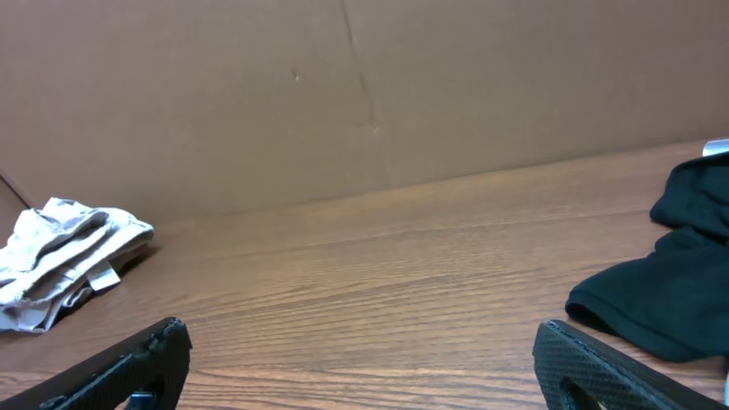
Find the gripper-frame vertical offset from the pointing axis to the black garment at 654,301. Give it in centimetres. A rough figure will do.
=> Down: 12cm.
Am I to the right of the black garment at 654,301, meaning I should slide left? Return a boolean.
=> False
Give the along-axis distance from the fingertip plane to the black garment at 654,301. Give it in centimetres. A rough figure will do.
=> About 16cm.
